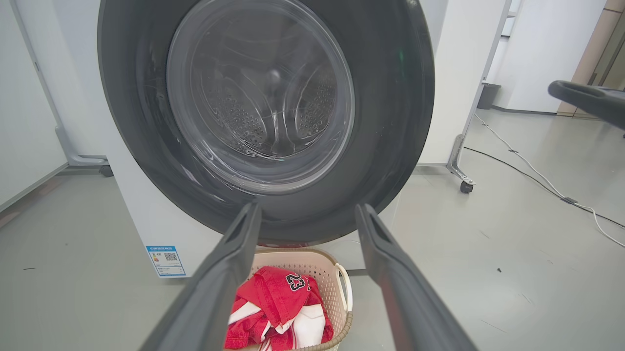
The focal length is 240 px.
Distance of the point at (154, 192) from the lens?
49.3 centimetres
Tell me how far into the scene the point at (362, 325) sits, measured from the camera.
56.5 centimetres
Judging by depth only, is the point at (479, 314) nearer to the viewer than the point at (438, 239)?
yes
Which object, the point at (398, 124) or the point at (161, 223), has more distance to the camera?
the point at (161, 223)
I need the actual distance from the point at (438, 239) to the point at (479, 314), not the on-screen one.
28.6 centimetres
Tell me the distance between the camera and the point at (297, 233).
42.2 centimetres
